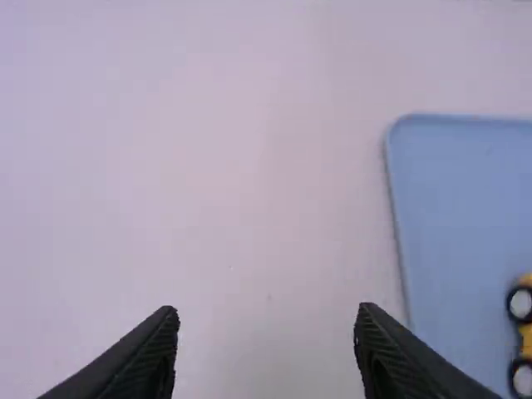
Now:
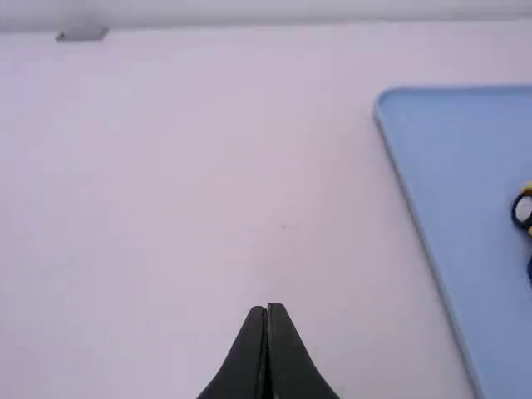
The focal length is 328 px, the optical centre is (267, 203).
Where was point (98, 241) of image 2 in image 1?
[72, 301]
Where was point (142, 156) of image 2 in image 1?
[117, 186]
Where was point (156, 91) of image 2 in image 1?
[132, 84]
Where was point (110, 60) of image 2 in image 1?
[74, 27]
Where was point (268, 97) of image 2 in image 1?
[265, 105]
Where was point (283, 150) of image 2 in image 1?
[279, 186]
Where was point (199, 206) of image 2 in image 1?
[182, 261]
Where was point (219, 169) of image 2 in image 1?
[204, 211]
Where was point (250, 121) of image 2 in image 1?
[243, 141]
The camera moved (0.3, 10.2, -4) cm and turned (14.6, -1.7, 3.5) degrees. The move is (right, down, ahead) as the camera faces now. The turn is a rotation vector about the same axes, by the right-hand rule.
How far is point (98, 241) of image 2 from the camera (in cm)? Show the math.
In image 1: (72, 301)
Lens distortion: small
With the camera's turn undone = (72, 301) rotated by (-14.6, 1.7, -3.5) degrees = (72, 412)
Disparity in y = 412 − 241 = 171 px
Pixels from centre = 412 − 203 = 209 px
Depth = (focal length × move down − pixels from centre × move ahead) / disparity = (328 × 10.2 − 209 × (-4)) / 171 = (3345.6 − (-836)) / 171 = 4181.6 / 171 = 24.5 cm
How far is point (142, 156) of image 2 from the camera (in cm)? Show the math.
In image 1: (117, 186)
Lens distortion: small
With the camera's turn undone = (117, 186) rotated by (-14.6, 1.7, -3.5) degrees = (127, 279)
Disparity in y = 279 − 156 = 123 px
Pixels from centre = 279 − 203 = 76 px
Depth = (focal length × move down − pixels from centre × move ahead) / disparity = (328 × 10.2 − 76 × (-4)) / 123 = (3345.6 − (-304)) / 123 = 3649.6 / 123 = 29.7 cm
